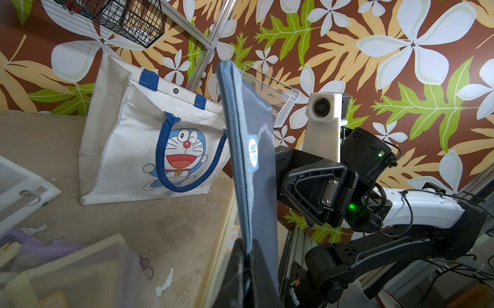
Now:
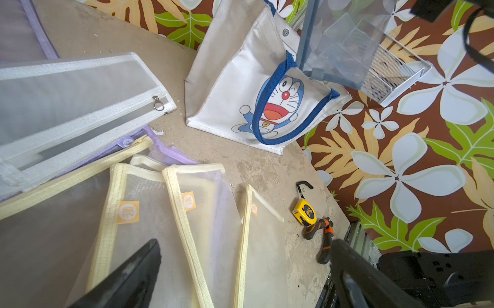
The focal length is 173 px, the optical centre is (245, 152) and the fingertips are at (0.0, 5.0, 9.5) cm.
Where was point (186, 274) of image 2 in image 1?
out of view
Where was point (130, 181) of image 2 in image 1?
out of view
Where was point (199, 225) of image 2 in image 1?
out of view
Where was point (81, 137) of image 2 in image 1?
out of view
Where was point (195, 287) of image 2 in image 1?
out of view
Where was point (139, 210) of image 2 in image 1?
out of view
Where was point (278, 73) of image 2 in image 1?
[164, 130]
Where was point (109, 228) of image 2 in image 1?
out of view
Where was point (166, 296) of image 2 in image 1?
out of view
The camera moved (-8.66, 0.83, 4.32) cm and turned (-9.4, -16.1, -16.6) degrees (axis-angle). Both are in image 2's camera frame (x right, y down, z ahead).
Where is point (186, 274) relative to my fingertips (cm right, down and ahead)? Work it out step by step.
Same point in image 1: out of view, so can't triangulate
Depth by eye ≈ 19.0 cm
Right of the camera ≈ -6.5 cm
Down from the camera ≈ 12.6 cm
Offset = (right, down, depth) - fingertips = (-6.5, 12.6, 19.0) - (0.0, 5.0, 9.5) = (-6.5, 7.6, 9.5) cm
Between the fingers? no
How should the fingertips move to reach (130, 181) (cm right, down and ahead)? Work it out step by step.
Same point in image 1: out of view, so can't triangulate
Depth by eye ≈ 18.4 cm
Right of the camera = (x - centre x) · depth / focal length = (130 - 245) · 18.4 / 173 = -12.2 cm
Down from the camera = (y - centre y) · depth / focal length = (181 - 152) · 18.4 / 173 = 3.1 cm
Offset = (right, down, depth) - fingertips = (-12.2, 3.1, 18.4) - (0.0, 5.0, 9.5) = (-12.2, -1.9, 8.9) cm
Between the fingers? no
